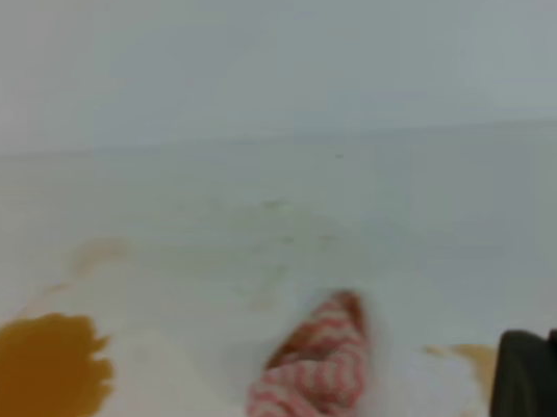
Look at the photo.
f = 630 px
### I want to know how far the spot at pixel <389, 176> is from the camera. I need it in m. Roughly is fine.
About 0.65 meters

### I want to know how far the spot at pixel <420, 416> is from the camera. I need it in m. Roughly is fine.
About 0.48 meters

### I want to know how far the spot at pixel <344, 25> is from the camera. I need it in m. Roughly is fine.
About 0.57 meters

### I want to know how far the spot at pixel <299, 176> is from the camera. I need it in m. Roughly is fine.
About 0.67 meters

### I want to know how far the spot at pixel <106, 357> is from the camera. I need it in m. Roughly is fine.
About 0.54 meters

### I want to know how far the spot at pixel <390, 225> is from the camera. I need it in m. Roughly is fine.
About 0.60 meters

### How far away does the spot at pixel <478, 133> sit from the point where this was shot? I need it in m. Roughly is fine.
About 0.66 meters

